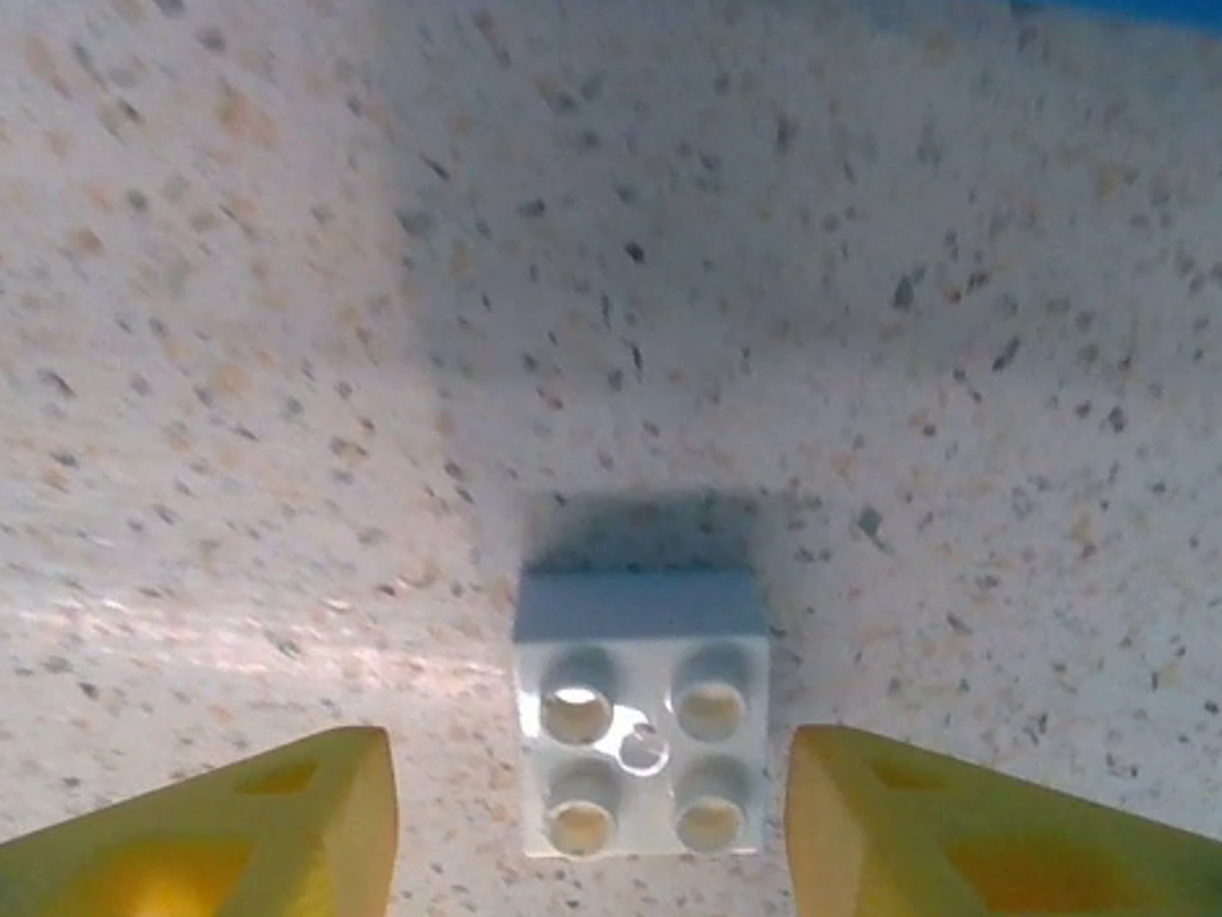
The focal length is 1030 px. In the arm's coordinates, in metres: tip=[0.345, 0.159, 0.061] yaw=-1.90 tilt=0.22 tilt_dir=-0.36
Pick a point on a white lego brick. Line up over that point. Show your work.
White lego brick: pixel (638, 664)
Going straight down, the gripper lands at: (587, 620)
Gap right in the picture ~ 0.006 m
Gap up in the picture ~ -0.004 m
Picture right, in the arm's axes = (cos(yaw), sin(yaw)) = (cos(-1.90), sin(-1.90)) = (-0.323, -0.946)
Picture up, in the arm's axes = (-sin(yaw), cos(yaw)) = (0.946, -0.323)
Move = gap right * picture right + gap up * picture up = 0.006 * (-0.323, -0.946) + (-0.004) * (0.946, -0.323) = (-0.006, -0.004) m
Goal = tip + move = (0.345, 0.159) + (-0.006, -0.004) = (0.339, 0.155) m
Distance to move = sqrt((-0.006)**2 + (-0.004)**2) = 0.007 m
Lined up already (within 0.02 m)? 0.007 < 0.02, so yes
